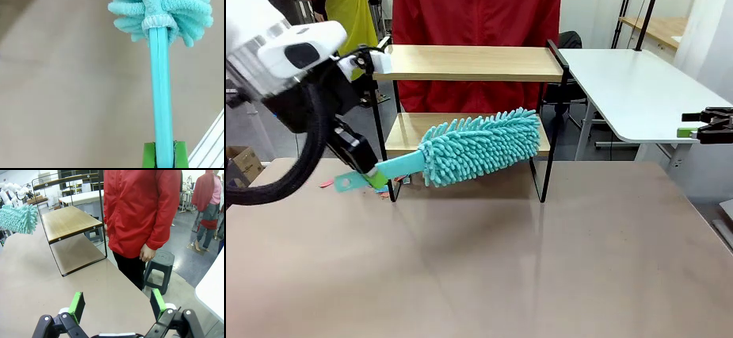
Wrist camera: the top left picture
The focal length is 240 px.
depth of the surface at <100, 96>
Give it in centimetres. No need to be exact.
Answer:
~40 cm
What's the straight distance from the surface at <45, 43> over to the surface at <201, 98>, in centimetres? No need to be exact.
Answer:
~30 cm
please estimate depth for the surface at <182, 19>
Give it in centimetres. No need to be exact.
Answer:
~12 cm
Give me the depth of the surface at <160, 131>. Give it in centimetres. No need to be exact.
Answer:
~12 cm
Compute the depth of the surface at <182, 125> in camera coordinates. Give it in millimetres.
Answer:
~409 mm
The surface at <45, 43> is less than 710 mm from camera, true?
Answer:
yes
